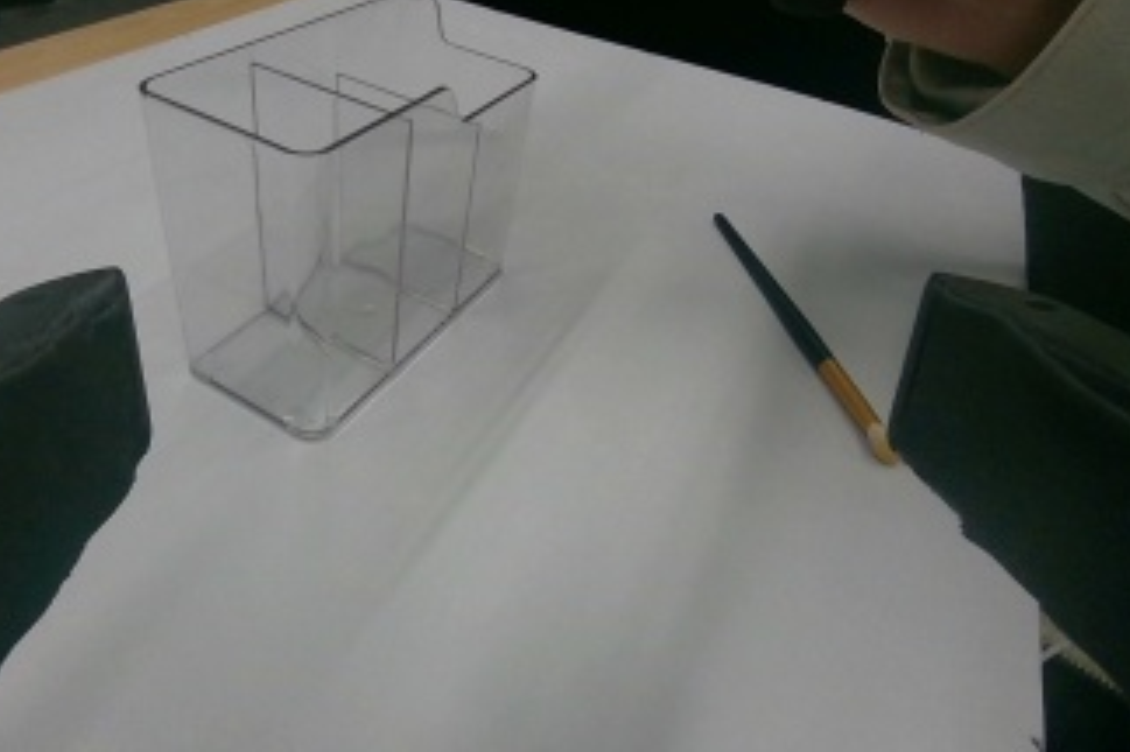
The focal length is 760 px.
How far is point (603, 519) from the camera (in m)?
0.23
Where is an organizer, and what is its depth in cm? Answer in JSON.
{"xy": [309, 246], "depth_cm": 20.0}
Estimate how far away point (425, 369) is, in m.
0.28
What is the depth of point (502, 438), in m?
0.25
